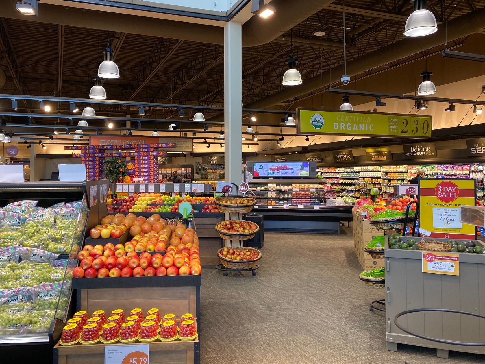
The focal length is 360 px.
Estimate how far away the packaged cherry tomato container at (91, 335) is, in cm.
245.5
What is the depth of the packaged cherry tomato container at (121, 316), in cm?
266.0
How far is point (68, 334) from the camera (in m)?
2.424
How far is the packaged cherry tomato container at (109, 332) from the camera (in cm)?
243.9
